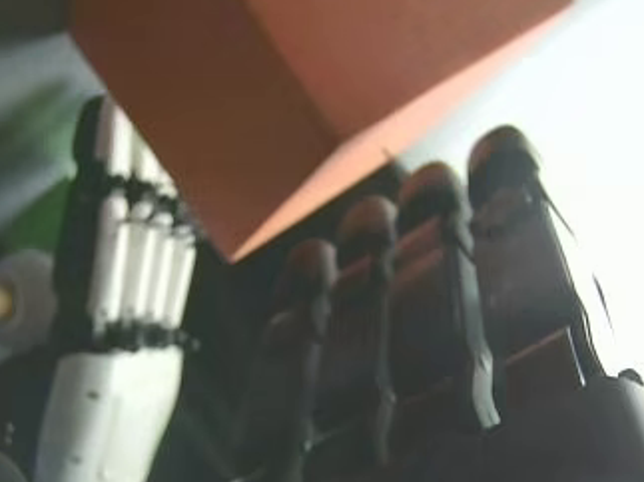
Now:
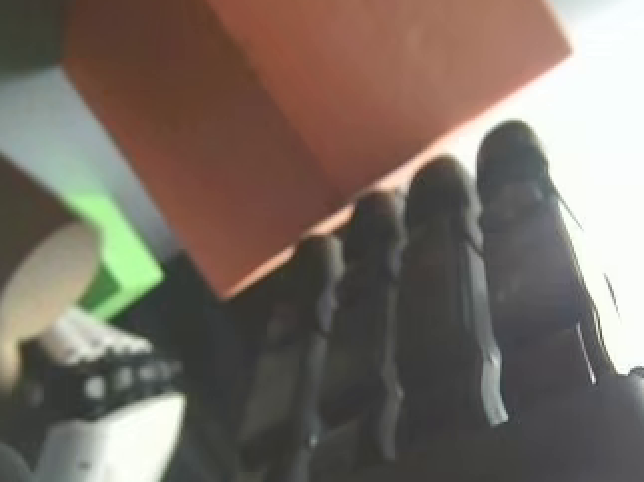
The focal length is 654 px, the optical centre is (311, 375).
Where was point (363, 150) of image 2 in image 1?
[362, 95]
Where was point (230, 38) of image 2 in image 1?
out of view
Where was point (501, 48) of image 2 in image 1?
out of view
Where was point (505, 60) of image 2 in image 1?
[506, 8]
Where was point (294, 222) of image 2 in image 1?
[296, 171]
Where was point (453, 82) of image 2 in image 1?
[454, 28]
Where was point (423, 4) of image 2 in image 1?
out of view
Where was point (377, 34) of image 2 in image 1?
out of view
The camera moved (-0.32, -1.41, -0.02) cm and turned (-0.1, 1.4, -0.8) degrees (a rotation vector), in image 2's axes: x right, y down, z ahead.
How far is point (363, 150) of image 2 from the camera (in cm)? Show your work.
Match in image 1: (362, 95)
Lens distortion: small
With the camera's turn undone = (362, 95) rotated by (0.1, -1.4, 0.8) degrees = (350, 95)
Disparity in y = 95 - 150 = -55 px
Pixels from centre = 95 - 375 = -280 px
Depth = (focal length * move down - pixels from centre * move ahead) / disparity = (654 * (-1.41) - (-280) * (-0.02)) / (-55) = (-922.14 - 5.6) / (-55) = -927.74 / (-55) = 16.9 cm
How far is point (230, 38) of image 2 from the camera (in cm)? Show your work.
Match in image 1: out of view, so can't triangulate
Estimated depth: about 15.9 cm
